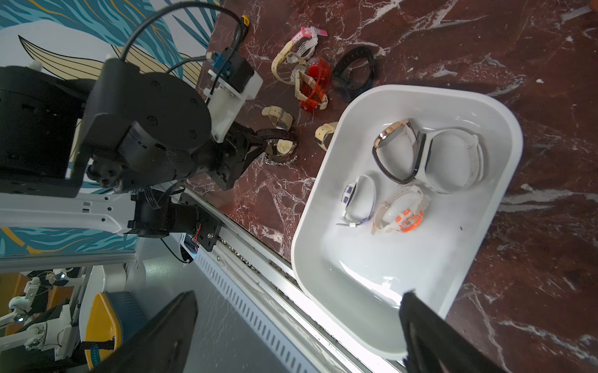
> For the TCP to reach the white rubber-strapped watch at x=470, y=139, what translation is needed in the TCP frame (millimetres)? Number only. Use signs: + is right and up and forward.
184, 28, 156
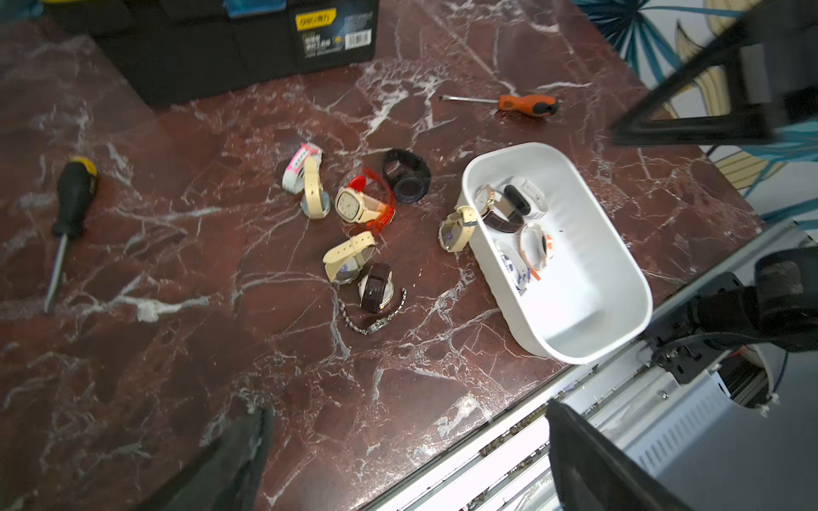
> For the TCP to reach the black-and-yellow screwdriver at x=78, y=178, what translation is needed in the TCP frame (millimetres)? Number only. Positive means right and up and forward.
-357, 18, 248
